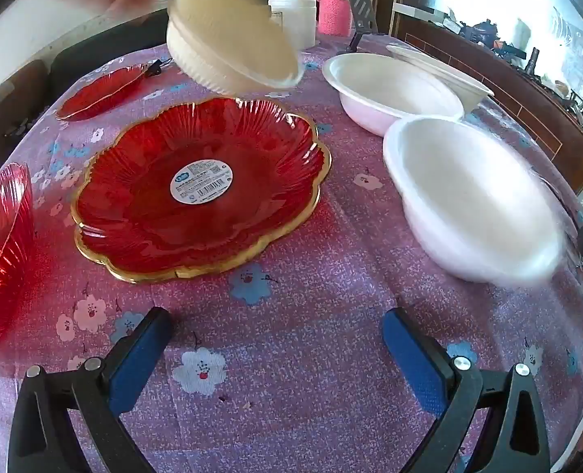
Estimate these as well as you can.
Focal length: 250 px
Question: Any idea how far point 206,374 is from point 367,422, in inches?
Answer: 3.0 inches.

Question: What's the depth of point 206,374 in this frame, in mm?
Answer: 94 millimeters.

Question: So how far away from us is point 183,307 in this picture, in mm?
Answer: 111 millimeters.

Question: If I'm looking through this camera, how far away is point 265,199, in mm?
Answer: 148 millimeters.

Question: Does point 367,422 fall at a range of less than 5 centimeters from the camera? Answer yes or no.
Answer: No.

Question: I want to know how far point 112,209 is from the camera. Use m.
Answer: 0.125 meters.

